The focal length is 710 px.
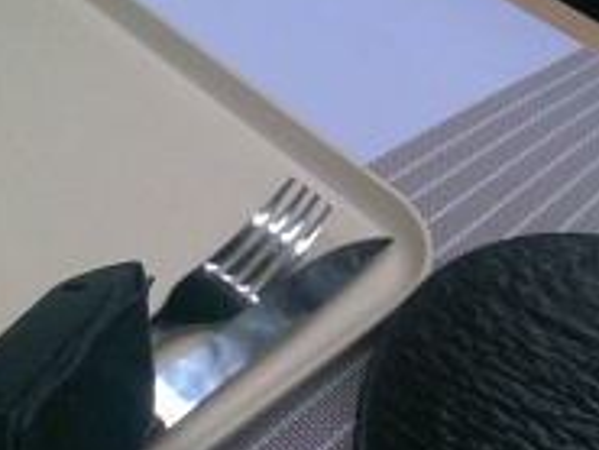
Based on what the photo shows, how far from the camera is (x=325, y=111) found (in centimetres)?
31.4

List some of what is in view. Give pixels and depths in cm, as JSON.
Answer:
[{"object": "plate", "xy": [545, 435], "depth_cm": 19.6}]

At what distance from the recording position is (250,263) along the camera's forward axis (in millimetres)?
228

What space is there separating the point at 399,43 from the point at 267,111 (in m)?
0.12

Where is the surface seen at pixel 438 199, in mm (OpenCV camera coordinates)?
(57, -10, 283)

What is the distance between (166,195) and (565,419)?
0.15 metres

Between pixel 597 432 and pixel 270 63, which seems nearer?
pixel 597 432

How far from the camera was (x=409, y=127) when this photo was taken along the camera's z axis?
0.32 metres

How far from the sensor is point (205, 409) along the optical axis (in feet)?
0.62

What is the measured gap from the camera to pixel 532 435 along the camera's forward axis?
7.68 inches

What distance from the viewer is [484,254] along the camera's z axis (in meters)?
0.23

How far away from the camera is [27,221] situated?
0.23m

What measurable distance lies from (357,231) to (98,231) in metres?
0.09

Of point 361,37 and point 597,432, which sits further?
point 361,37

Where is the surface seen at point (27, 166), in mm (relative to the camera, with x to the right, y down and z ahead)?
(-92, -20, 249)

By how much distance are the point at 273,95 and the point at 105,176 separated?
0.09 m

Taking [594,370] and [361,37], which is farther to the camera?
[361,37]

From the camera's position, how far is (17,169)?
0.25 metres
